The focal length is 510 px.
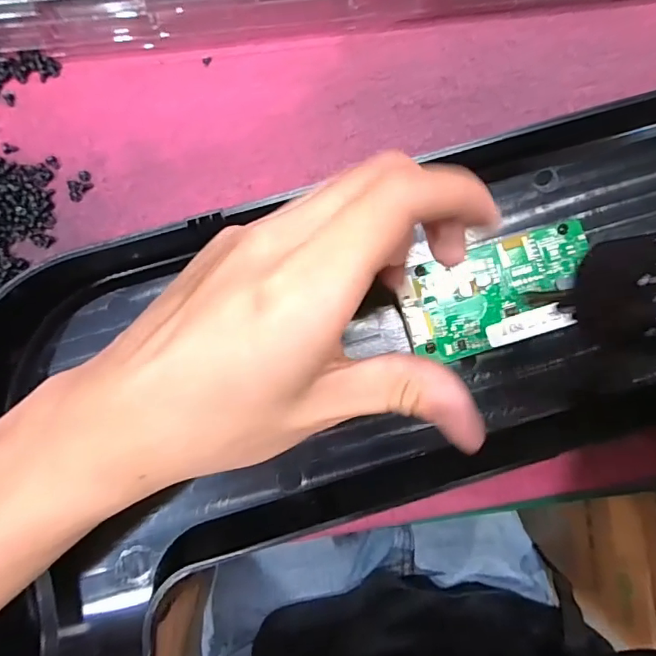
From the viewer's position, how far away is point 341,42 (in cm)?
26.0

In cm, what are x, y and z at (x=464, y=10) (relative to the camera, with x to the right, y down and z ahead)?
(7.3, -17.0, 26.0)

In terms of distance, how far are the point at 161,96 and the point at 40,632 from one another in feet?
0.845

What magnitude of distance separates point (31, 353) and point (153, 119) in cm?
13.1

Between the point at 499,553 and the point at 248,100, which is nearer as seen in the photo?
the point at 248,100

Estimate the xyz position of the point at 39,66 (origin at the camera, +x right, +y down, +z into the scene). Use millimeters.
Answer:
(-152, -138, 263)

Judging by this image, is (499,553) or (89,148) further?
(499,553)

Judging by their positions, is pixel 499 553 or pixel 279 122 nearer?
pixel 279 122

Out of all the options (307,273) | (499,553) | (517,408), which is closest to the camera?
(307,273)

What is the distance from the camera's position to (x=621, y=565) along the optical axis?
0.784 meters

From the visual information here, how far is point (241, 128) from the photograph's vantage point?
263mm

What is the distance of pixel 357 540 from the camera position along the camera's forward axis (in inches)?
15.91

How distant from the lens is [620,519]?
770 mm

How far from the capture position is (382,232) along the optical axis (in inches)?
5.49

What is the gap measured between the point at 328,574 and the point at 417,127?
0.312 metres

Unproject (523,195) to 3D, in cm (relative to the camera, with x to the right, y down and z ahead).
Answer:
(9.8, -6.7, 24.9)

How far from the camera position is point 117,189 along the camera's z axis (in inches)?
10.13

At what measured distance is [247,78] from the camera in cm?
26.3

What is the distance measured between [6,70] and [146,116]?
7.7cm

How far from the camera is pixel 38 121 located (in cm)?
26.2

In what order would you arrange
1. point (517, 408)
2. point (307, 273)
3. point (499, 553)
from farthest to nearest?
point (499, 553), point (517, 408), point (307, 273)

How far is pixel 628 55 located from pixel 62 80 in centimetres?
30.0

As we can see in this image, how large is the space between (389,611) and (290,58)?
36.5 cm
